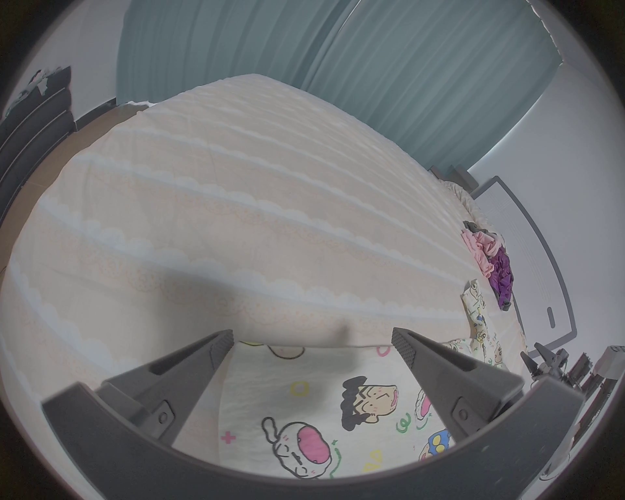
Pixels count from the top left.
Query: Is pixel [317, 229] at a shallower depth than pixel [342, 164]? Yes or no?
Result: Yes.
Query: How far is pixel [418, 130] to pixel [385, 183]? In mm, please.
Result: Roughly 1306mm.
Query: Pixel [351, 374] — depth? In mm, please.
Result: Roughly 111mm.
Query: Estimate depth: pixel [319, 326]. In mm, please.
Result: Roughly 124mm.
